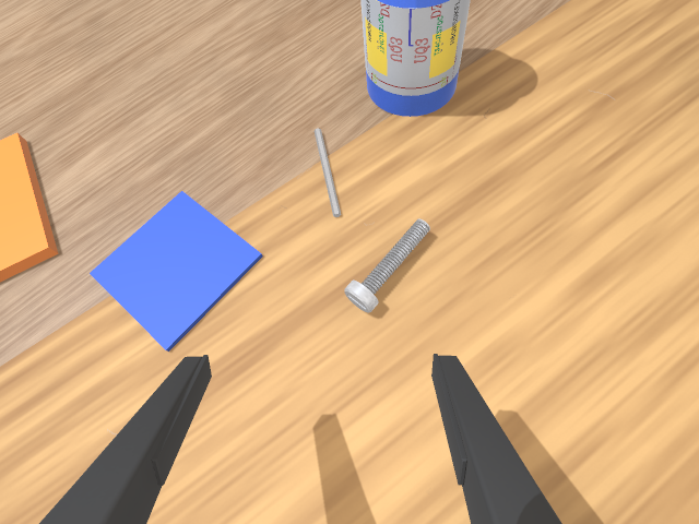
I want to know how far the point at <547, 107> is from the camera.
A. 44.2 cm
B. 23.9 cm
B.
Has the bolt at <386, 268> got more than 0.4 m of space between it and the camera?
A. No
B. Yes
A.
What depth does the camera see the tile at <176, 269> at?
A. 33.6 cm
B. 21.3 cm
B.
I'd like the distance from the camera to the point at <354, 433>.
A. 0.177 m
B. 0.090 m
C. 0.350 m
A.
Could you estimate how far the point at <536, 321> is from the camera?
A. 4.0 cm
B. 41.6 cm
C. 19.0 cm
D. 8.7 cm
C.
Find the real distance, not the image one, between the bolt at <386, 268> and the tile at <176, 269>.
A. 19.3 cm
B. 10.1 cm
B.
